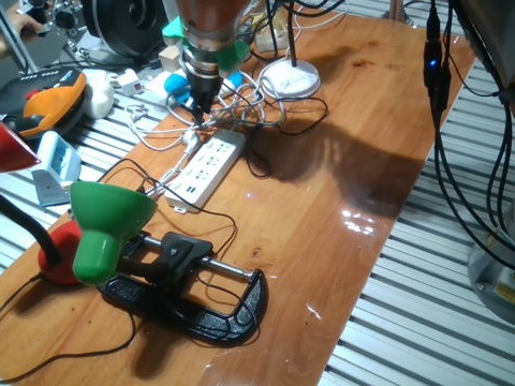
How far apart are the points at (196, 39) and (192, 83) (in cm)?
13.3
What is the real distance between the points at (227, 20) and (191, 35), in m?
0.079
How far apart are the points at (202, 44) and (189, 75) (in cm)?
11.6
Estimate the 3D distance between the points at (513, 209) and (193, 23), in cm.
58.5
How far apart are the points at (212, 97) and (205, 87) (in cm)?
9.4
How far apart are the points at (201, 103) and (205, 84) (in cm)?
7.9
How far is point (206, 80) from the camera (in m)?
0.954
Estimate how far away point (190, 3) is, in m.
0.778
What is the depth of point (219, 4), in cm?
76.8
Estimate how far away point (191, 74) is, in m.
0.953
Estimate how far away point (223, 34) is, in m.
0.846
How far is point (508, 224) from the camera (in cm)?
71.0
